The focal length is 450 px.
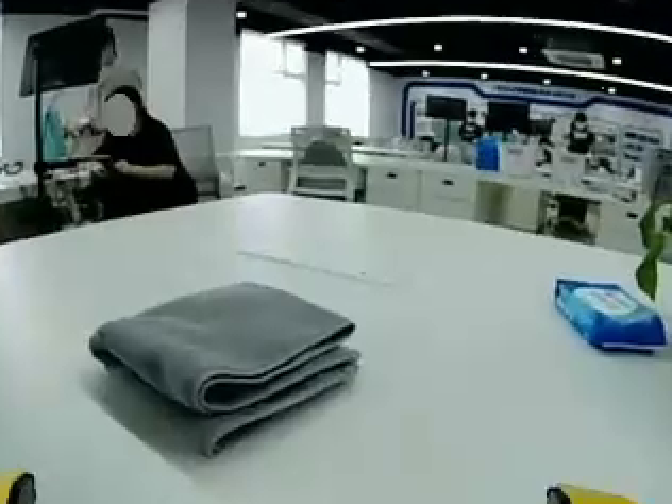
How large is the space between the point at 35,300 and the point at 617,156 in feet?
20.59

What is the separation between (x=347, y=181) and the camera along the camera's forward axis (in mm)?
3119

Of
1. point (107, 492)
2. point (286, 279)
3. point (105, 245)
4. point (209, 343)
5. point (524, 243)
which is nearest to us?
point (107, 492)

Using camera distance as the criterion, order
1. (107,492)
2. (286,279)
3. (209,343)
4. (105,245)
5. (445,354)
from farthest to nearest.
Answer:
(105,245) > (286,279) > (445,354) > (209,343) > (107,492)

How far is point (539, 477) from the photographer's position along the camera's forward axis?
0.26 meters

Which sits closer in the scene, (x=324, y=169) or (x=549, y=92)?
(x=324, y=169)

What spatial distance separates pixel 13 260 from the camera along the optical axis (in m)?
0.65

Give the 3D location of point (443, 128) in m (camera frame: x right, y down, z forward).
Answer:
(1.557, -1.757, 6.139)

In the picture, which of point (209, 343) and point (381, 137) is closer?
point (209, 343)

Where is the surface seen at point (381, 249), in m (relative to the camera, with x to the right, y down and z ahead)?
(0.086, -0.004, 0.836)

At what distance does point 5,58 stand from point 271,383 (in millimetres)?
4517

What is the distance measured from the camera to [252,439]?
0.29m

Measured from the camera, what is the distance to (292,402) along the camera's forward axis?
31.7cm

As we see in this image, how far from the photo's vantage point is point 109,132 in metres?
2.09

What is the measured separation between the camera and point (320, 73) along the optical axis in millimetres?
5639

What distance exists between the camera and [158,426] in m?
0.29

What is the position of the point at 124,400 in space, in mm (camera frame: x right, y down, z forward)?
(-167, 119, 315)

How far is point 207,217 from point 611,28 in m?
5.34

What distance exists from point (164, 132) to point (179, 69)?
80.35 inches

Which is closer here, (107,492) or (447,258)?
(107,492)

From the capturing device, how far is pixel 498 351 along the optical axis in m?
0.44

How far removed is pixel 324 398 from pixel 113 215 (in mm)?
2209

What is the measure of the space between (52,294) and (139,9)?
485.1 cm
